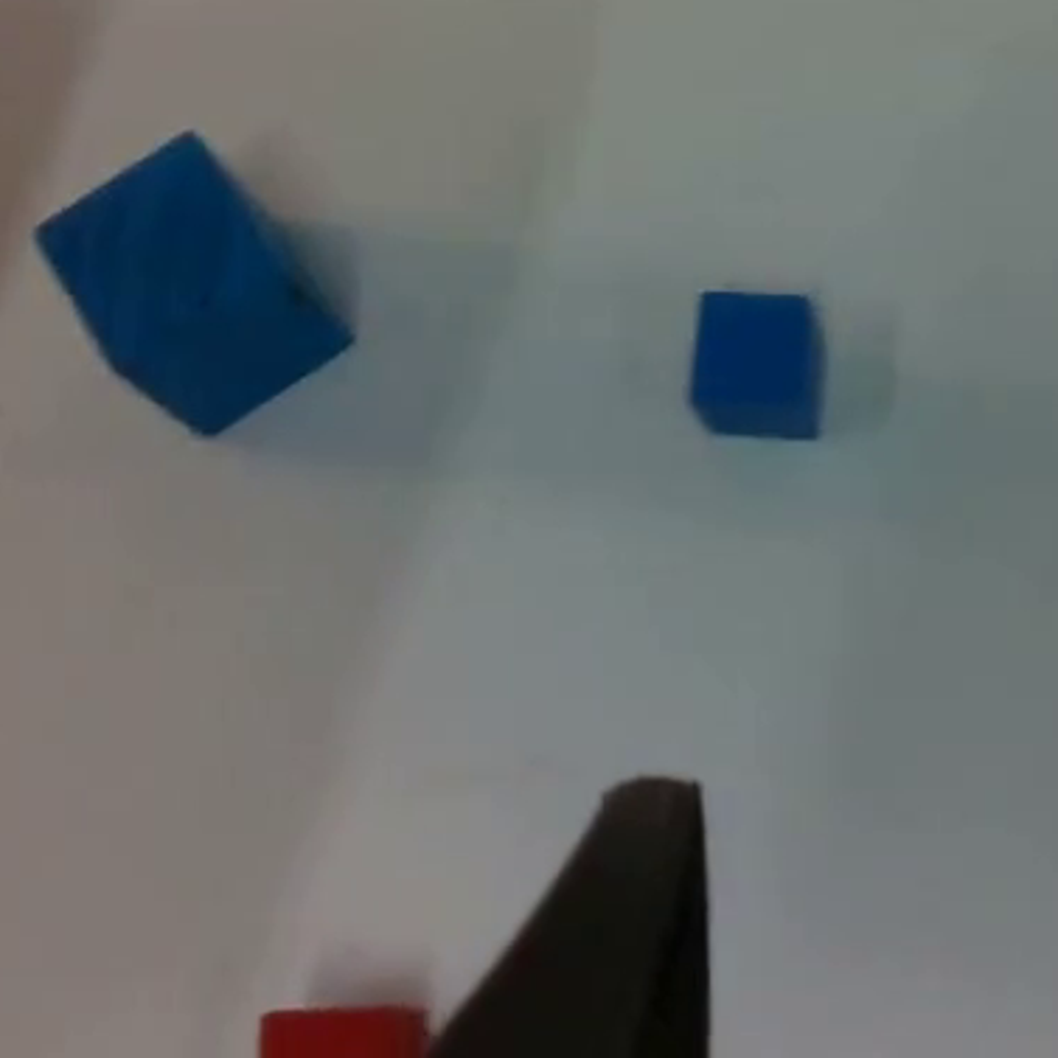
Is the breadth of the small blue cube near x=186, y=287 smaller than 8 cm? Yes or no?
Yes.

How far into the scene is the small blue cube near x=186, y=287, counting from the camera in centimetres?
42.1 cm from the camera.

